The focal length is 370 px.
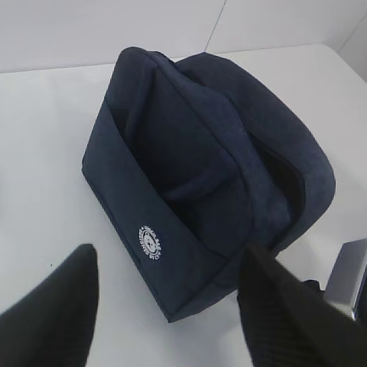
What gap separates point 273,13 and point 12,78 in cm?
48.0

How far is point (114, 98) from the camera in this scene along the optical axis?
13.01 inches

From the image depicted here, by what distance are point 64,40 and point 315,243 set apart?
44.6 cm

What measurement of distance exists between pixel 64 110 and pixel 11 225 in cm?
18.5

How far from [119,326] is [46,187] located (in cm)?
17.6

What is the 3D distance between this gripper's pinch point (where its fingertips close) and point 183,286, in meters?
0.232

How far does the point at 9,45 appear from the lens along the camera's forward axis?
1.615 ft

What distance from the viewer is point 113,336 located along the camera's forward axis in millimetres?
363

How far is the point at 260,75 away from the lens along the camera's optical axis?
69.8 cm

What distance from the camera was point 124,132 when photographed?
0.336 metres

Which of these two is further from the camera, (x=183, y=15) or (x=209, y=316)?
(x=183, y=15)

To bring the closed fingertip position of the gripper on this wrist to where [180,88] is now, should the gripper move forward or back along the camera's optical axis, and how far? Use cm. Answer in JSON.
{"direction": "forward", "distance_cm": 16.0}

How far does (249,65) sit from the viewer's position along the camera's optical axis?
2.325 ft

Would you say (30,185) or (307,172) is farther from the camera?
(30,185)

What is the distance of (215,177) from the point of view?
27.3 centimetres

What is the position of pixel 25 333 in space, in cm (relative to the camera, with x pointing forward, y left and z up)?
(7.2, 3.0, -2.8)

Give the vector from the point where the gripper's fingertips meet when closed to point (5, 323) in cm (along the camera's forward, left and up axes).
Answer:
(-4.6, 3.1, 0.0)

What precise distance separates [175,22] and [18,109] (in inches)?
11.31

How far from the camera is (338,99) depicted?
0.733 meters

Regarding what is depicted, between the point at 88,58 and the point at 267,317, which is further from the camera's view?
the point at 88,58

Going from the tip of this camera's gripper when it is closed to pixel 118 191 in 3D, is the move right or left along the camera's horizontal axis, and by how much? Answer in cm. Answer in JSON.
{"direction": "left", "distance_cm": 6.0}

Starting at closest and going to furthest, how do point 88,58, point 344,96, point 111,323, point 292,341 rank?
point 292,341, point 111,323, point 88,58, point 344,96

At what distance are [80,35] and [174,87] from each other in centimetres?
32.3

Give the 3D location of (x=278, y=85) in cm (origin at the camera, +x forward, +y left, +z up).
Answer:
(69.7, -17.2, 17.9)

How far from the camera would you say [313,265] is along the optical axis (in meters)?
0.488

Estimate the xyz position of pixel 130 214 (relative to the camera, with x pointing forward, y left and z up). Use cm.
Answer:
(36.9, 5.2, -3.1)

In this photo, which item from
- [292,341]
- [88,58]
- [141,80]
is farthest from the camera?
[88,58]
